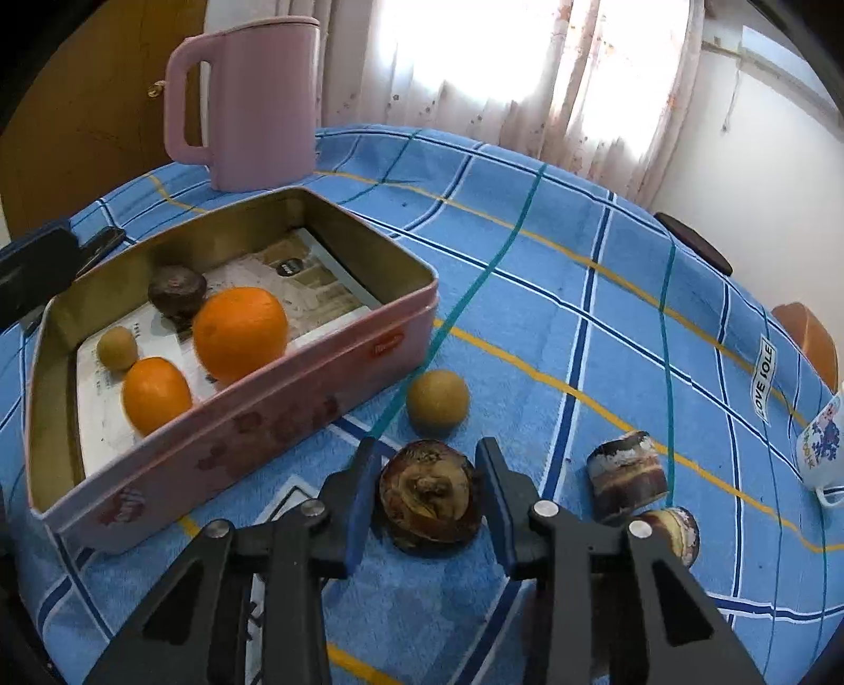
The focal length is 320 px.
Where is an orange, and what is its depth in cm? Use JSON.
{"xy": [241, 324], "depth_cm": 11.6}
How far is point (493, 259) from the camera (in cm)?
23.7
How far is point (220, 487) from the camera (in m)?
0.101
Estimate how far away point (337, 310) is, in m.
0.176
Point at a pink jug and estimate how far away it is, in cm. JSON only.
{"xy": [268, 122], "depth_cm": 24.3}
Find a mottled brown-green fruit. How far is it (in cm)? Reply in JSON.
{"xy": [438, 395], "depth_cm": 12.6}
